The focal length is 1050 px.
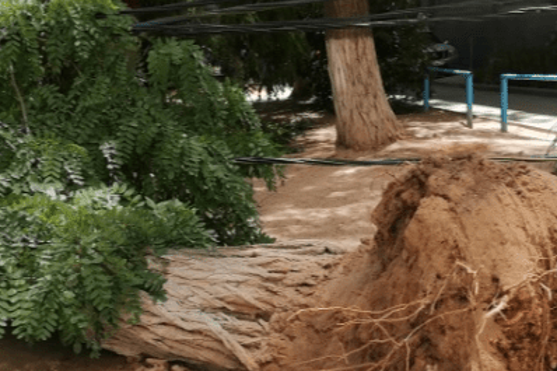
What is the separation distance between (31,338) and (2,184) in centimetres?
112

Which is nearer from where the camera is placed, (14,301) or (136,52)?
(14,301)

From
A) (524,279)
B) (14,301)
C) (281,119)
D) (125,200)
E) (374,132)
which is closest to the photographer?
(524,279)

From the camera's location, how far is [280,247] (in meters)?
5.93

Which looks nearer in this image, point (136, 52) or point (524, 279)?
point (524, 279)

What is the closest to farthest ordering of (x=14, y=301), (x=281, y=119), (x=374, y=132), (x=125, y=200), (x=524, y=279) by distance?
(x=524, y=279)
(x=14, y=301)
(x=125, y=200)
(x=374, y=132)
(x=281, y=119)

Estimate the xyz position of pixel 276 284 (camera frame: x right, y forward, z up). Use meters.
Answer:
(-0.01, 5.55, -0.53)

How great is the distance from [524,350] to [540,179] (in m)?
0.93

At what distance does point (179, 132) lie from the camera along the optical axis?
6618 millimetres

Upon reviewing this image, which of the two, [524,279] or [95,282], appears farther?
[95,282]

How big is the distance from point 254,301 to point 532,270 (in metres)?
1.51

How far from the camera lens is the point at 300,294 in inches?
216

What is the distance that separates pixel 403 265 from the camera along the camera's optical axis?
16.1ft

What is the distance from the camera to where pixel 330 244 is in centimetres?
600

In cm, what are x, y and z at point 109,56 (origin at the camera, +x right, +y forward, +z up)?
(-107, 663, 82)

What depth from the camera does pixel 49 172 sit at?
20.0ft

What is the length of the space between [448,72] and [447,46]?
6.09 m

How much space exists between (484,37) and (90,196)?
722 inches

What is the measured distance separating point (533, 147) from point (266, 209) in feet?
13.8

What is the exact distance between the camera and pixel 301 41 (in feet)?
56.5

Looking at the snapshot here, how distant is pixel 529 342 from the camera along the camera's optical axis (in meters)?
4.51

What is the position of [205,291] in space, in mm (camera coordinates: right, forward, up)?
(-389, 5518, -564)

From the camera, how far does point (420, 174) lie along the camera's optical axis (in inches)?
199
